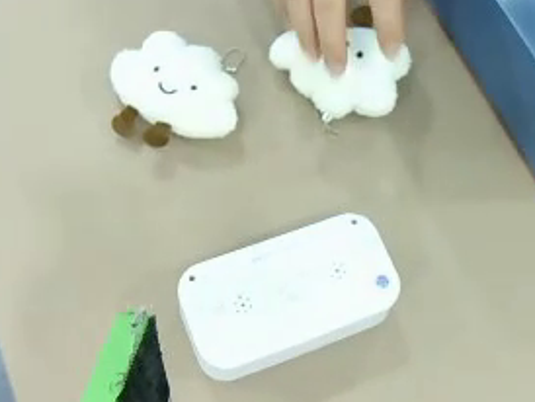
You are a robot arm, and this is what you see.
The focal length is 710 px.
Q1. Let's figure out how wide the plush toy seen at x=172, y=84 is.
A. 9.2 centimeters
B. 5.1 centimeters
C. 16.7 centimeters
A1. A.

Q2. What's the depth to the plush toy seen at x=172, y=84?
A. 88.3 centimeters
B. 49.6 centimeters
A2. B.

